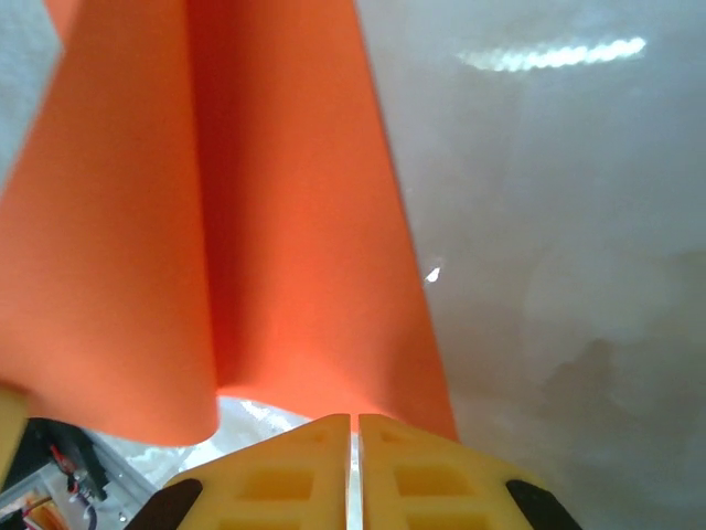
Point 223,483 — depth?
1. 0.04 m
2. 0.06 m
2
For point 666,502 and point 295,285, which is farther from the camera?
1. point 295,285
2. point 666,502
1
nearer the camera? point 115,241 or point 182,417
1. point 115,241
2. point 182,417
1
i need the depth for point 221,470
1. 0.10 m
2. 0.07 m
2
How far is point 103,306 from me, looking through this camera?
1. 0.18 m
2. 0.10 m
2
